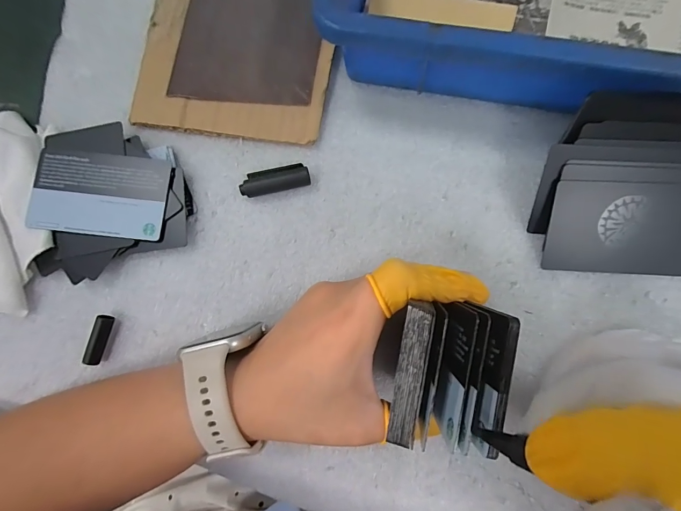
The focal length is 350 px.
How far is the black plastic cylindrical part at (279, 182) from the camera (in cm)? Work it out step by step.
Opposite edges: (238, 188), (309, 173)
True size ≈ 4.7 cm
Size in pixels = √((309 - 238)² + (188 - 173)²) = 73 px
Distance from the camera = focal length × true size / size in pixels = 350 × 4.7 / 73 = 22.5 cm
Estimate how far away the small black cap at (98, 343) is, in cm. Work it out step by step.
Opposite edges: (107, 314), (89, 365)
True size ≈ 3.4 cm
Size in pixels = √((107 - 89)² + (365 - 314)²) = 54 px
Distance from the camera = focal length × true size / size in pixels = 350 × 3.4 / 54 = 22.0 cm
